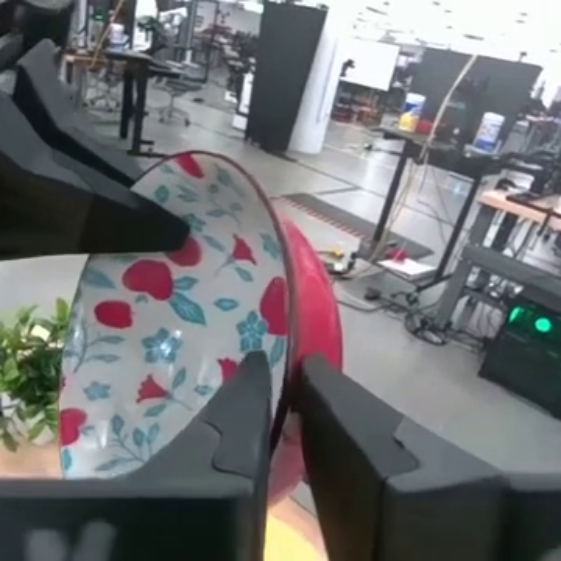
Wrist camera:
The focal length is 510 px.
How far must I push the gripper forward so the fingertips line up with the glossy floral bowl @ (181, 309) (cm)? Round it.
Roughly 6 centimetres
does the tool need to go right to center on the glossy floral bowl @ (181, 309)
Nope
